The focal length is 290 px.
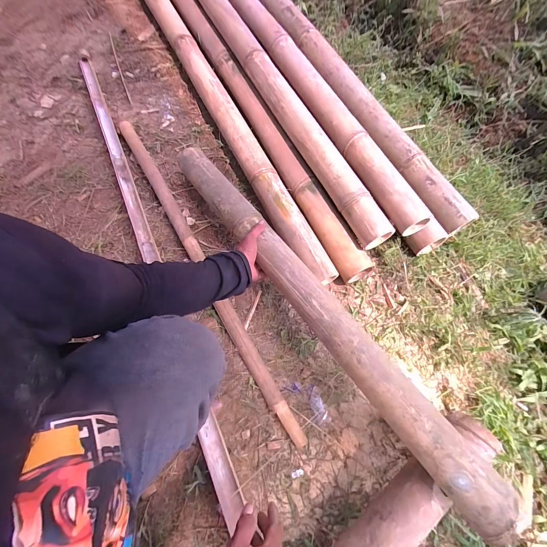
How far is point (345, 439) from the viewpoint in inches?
24.54

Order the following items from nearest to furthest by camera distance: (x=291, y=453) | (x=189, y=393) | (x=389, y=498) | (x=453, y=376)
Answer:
1. (x=189, y=393)
2. (x=389, y=498)
3. (x=291, y=453)
4. (x=453, y=376)

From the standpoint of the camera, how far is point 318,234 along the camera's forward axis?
76.6 centimetres

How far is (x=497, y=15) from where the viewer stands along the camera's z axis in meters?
1.026

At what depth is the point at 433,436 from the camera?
1.475 ft

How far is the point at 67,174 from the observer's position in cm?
86.9

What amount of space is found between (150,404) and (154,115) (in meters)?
1.033

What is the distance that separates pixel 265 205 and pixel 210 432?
22.38 inches

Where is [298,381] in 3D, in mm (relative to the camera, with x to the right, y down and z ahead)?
(58, 251, 664)

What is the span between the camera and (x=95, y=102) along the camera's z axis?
3.157ft

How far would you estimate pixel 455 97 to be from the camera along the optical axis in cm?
103.8

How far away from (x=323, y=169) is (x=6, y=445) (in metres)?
0.750

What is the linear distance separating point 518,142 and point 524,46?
34.3 centimetres

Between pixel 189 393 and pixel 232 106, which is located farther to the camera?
pixel 232 106

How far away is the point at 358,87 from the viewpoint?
1.021 m

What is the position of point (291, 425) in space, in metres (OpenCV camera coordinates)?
(0.038, 0.325, 0.612)

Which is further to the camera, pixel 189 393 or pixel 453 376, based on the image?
pixel 453 376

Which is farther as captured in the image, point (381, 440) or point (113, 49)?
point (113, 49)

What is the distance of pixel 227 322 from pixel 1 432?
0.523m

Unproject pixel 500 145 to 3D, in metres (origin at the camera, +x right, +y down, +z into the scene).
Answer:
(0.783, -0.441, 0.989)

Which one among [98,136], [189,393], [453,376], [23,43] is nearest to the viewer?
[189,393]

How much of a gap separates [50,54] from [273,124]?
38.08 inches

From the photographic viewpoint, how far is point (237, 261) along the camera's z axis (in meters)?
0.573
